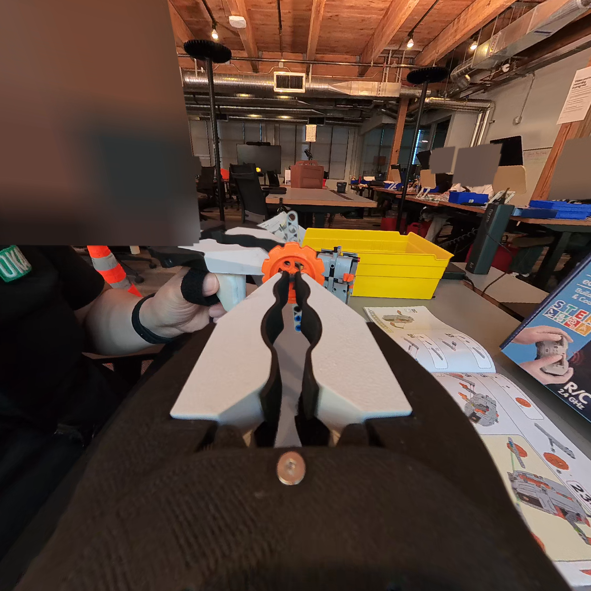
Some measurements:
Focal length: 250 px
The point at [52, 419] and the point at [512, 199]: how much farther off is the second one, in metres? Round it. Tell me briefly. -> The front-to-back separation from the point at [52, 419] back to the point at [512, 199] is 1.9 m.
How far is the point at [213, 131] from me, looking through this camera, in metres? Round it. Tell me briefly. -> From the lens, the point at [213, 131] is about 2.4 m away.
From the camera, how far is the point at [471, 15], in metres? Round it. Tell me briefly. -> The depth of the point at [471, 15] is 3.9 m.
